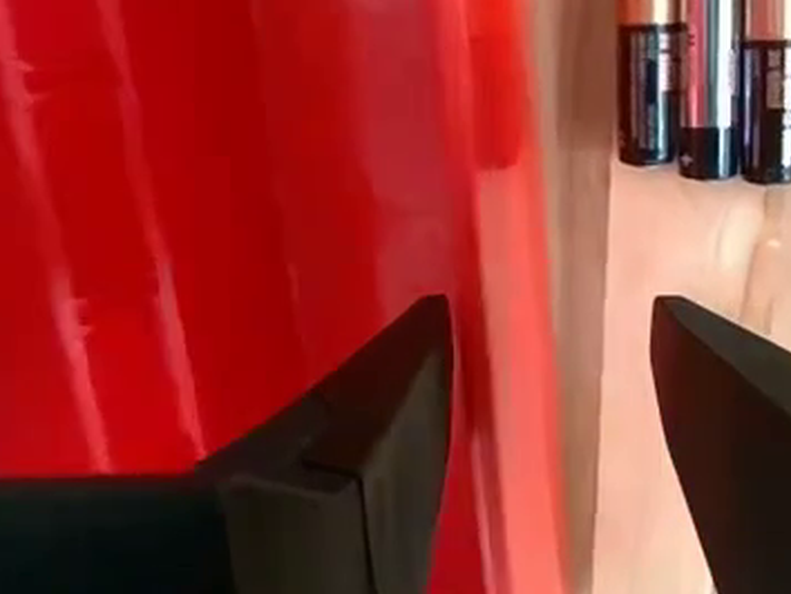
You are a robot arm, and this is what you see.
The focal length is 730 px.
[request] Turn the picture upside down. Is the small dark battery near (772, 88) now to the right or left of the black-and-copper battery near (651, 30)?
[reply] left
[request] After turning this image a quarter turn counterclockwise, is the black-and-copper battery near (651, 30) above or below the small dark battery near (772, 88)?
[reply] below
